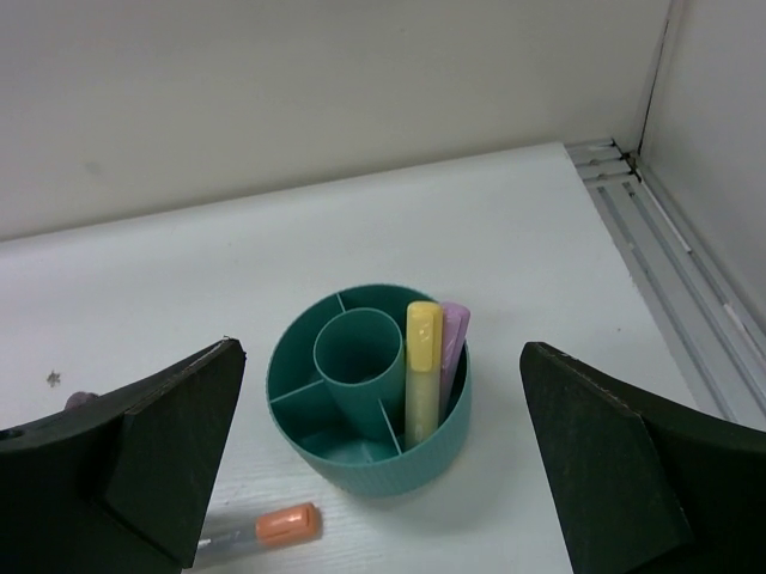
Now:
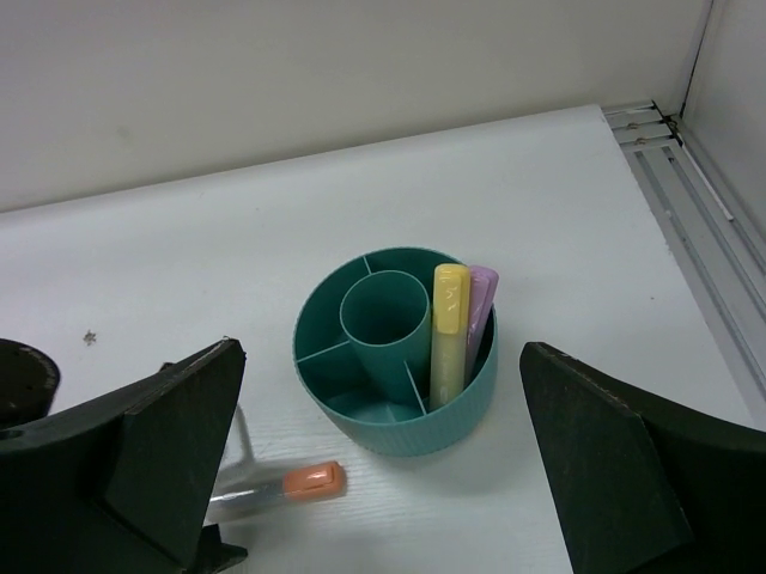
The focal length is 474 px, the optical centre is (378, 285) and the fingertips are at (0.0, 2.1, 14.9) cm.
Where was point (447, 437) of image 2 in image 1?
[422, 475]
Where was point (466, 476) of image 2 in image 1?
[443, 514]
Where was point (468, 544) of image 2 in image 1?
out of view
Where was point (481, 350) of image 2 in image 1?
[455, 387]
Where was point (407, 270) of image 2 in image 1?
[380, 308]
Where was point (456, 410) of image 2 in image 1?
[431, 448]
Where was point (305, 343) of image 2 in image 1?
[279, 383]
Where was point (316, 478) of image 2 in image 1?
[291, 521]
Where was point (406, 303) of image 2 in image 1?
[380, 341]
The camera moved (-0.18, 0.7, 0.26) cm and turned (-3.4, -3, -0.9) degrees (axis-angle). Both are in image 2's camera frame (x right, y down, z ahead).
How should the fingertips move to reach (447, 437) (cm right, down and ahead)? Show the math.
In image 1: (422, 475)
Lens distortion: small
Without the rotation = (422, 475) rotated by (3.4, 3, 0.9) degrees = (443, 445)
Disparity in y = 445 - 437 = 8 px, too small to triangulate
Depth by eye: about 32.7 cm
Right of the camera = (x - centre x) * depth / focal length = (447 - 378) * 32.7 / 474 = 4.8 cm
Down from the camera = (y - centre y) * depth / focal length = (437 - 285) * 32.7 / 474 = 10.5 cm
Offset = (right, down, depth) - fingertips = (4.8, 10.5, 32.7) - (0.0, 2.1, 14.9) = (4.8, 8.4, 17.8) cm
Would the fingertips close on that exact spot? no
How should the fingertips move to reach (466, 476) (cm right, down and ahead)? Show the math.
In image 1: (443, 514)
Lens distortion: small
Without the rotation = (443, 514) rotated by (3.4, 3, 0.9) degrees = (463, 483)
Disparity in y = 483 - 476 = 7 px, too small to triangulate
Depth by eye: about 35.3 cm
Right of the camera: about 6.6 cm
Down from the camera: about 14.4 cm
Offset = (right, down, depth) - fingertips = (6.6, 14.4, 35.3) - (0.0, 2.1, 14.9) = (6.6, 12.3, 20.4) cm
Would the fingertips close on that exact spot? no
